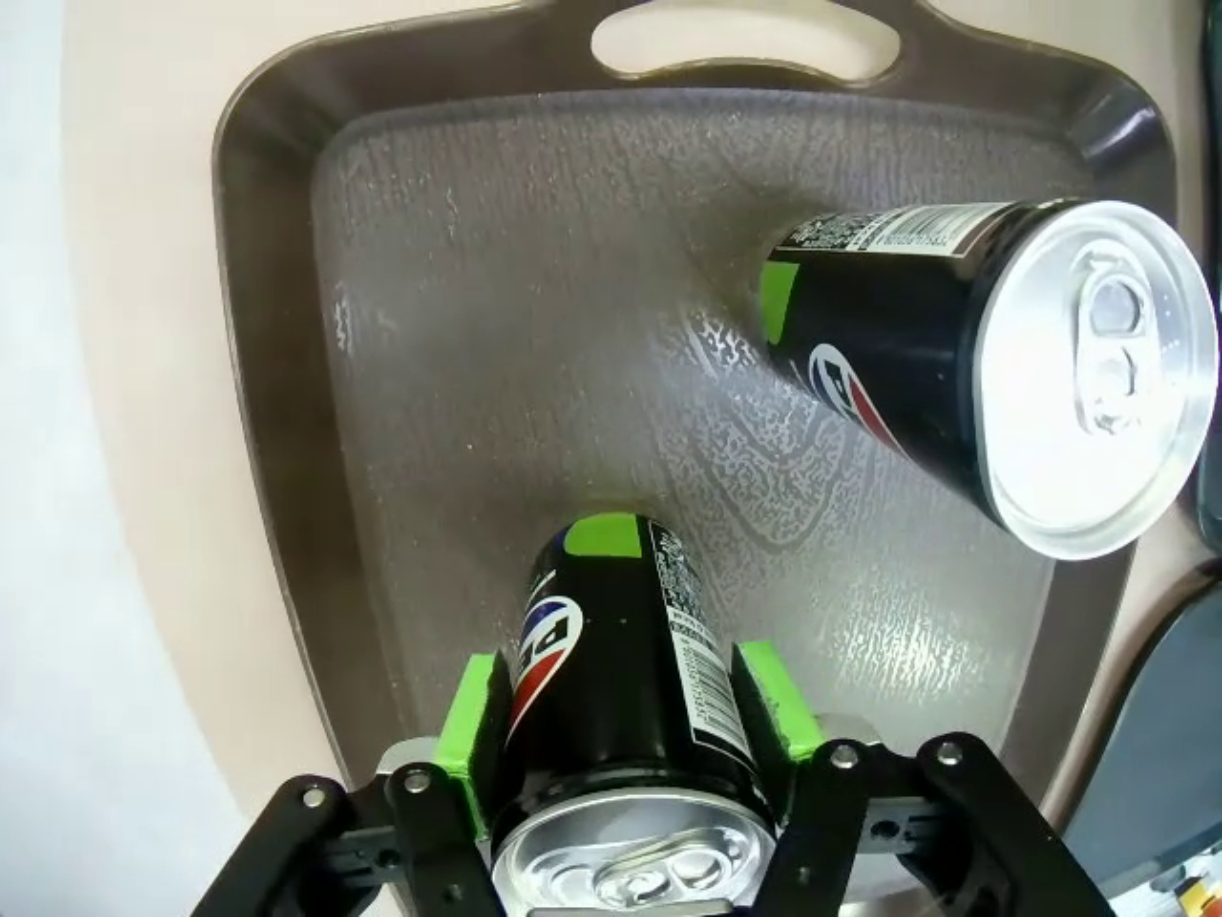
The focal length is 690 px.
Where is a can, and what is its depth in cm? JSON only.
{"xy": [634, 807], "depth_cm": 9.7}
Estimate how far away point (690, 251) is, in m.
0.18
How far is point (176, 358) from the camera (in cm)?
18.3
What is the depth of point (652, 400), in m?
0.20
